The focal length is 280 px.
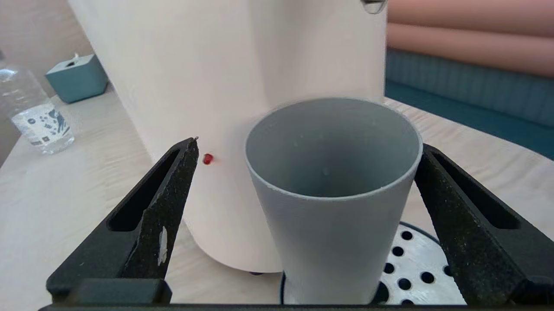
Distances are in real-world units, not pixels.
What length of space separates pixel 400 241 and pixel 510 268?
0.14 metres

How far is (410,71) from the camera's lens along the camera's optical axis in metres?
1.17

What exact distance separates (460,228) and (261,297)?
19.3 centimetres

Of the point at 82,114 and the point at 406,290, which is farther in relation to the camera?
the point at 82,114

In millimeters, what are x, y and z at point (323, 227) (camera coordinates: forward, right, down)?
(103, 17, 25)

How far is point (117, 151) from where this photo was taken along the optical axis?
0.51 meters

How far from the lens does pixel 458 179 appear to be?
0.10 m

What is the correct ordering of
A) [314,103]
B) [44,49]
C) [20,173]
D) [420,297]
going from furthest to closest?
[44,49] → [20,173] → [420,297] → [314,103]

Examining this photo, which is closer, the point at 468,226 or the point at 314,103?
the point at 468,226

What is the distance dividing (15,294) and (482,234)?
0.40 m

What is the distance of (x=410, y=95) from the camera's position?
45.42 inches

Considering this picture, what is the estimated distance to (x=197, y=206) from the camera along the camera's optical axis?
216 mm

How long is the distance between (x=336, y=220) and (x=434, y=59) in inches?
46.66

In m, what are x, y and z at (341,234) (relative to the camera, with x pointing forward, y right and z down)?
(0.104, 0.024, 0.028)

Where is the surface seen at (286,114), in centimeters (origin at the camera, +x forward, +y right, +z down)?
(14.0, 0.6, -2.2)

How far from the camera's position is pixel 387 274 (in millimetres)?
187

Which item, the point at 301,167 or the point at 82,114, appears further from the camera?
the point at 82,114

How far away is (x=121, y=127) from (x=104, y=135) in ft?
0.12

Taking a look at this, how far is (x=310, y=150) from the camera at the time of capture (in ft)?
0.51

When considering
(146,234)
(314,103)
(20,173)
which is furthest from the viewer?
(20,173)

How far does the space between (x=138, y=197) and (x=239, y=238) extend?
138 mm

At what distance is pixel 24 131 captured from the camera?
0.51 m

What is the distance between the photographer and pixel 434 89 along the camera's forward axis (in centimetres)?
110.5
